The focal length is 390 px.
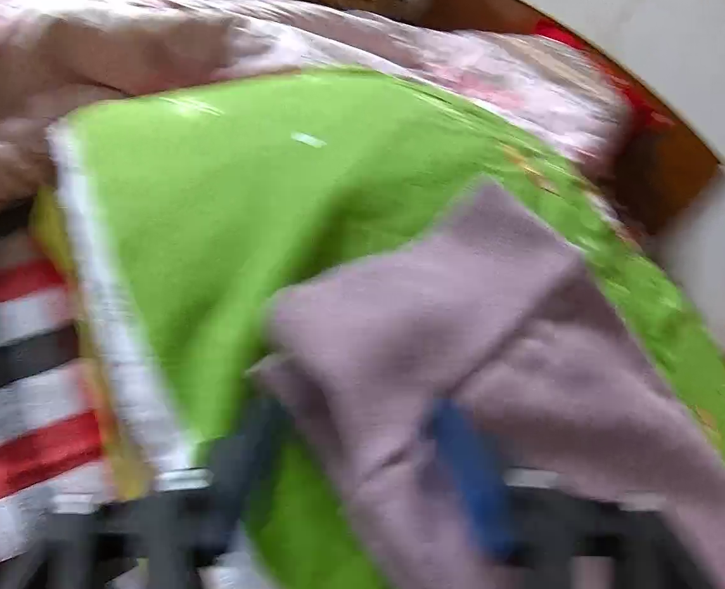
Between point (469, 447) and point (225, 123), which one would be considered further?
point (225, 123)

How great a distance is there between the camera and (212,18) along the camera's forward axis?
0.371 m

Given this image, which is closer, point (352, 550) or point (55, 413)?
point (352, 550)

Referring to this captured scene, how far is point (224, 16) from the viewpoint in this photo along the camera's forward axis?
0.386 metres

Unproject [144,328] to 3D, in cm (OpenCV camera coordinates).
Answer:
(-8.1, 1.2, 13.0)

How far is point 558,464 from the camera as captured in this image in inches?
4.71

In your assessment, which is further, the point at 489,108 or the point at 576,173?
the point at 489,108

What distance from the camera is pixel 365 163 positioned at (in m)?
0.194

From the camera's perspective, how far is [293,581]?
0.313 ft

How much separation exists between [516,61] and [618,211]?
2.014 ft

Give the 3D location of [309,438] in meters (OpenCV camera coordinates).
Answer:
(-0.017, 0.045, 0.117)

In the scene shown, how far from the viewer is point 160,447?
112mm

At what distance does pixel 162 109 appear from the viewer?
21.8cm

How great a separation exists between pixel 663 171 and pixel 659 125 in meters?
0.176

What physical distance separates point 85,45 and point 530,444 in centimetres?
48.7

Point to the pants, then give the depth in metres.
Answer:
(464, 336), 0.129 metres

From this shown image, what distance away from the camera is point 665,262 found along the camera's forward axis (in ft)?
3.896

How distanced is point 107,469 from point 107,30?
0.417 meters
